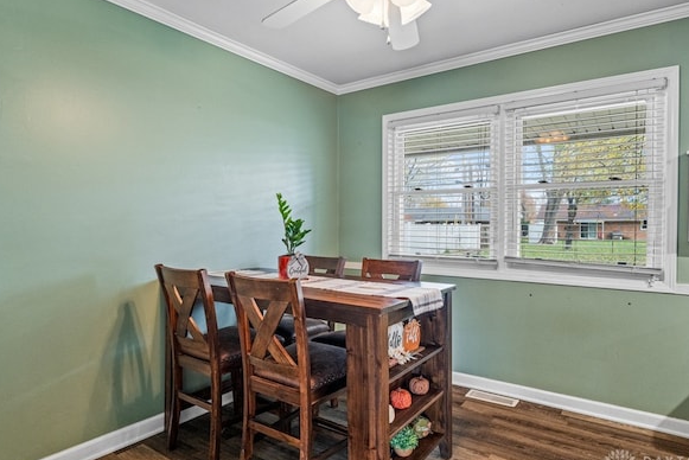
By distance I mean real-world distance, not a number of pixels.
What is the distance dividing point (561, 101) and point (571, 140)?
0.28 metres

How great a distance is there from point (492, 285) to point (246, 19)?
247 centimetres

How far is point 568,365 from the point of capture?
2.77 metres

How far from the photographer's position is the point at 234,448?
7.70ft

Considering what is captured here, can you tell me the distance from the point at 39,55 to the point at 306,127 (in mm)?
1926

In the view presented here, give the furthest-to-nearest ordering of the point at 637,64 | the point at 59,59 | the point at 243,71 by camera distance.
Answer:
the point at 243,71 → the point at 637,64 → the point at 59,59

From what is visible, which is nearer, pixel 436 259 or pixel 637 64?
pixel 637 64

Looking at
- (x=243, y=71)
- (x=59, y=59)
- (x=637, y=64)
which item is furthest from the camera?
(x=243, y=71)

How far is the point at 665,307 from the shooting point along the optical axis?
8.09 feet

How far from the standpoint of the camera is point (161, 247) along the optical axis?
2566 millimetres

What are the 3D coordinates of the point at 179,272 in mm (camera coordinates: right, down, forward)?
(-825, 211, 2124)

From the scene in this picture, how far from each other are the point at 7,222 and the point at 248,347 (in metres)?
1.26

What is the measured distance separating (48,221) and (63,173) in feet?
0.82

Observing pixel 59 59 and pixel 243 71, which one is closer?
pixel 59 59

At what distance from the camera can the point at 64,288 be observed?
7.11 ft

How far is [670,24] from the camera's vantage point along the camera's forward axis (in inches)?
95.7

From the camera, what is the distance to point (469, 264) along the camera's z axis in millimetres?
3224

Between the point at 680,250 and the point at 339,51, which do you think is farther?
the point at 339,51

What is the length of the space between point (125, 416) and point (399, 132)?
282 centimetres

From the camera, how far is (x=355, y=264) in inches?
150

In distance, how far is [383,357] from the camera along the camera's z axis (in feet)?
5.53

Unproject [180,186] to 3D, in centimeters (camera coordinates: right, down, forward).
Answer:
(-103, -27, 267)

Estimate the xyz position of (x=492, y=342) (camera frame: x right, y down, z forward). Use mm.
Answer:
(1102, 831, 3087)
